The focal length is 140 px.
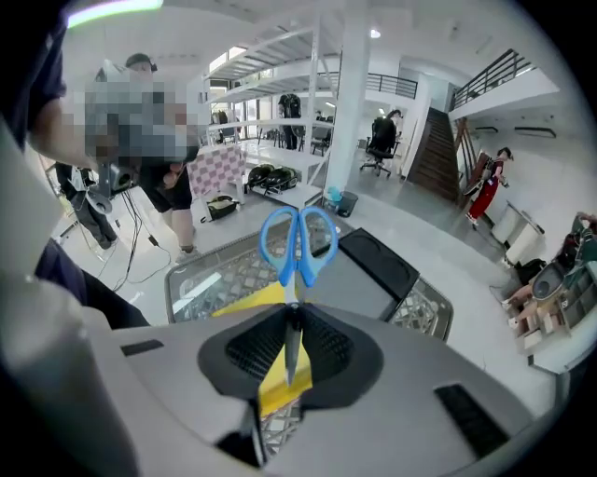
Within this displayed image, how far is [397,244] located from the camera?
1.23 m

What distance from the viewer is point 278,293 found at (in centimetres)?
27.6

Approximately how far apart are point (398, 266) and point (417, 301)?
134 millimetres

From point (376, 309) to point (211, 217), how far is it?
1.77m

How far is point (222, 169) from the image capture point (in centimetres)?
124.9

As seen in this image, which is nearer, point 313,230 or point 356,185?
point 313,230

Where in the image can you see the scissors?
(298,245)

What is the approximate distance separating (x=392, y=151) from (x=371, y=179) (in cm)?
70.8

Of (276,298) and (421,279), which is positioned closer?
(276,298)

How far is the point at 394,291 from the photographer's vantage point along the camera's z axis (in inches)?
9.62

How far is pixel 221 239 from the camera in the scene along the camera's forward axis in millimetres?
1300

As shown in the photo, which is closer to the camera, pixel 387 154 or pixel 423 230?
pixel 423 230

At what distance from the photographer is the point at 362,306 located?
0.776 ft

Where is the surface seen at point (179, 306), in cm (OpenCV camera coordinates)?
(-29.3, 16.9, 26.7)

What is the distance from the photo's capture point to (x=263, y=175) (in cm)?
160.5

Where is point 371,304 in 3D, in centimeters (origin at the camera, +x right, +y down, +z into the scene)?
(14.3, 12.8, 23.8)

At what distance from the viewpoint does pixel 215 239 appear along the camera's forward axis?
129.8 centimetres

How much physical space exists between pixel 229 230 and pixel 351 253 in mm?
1368
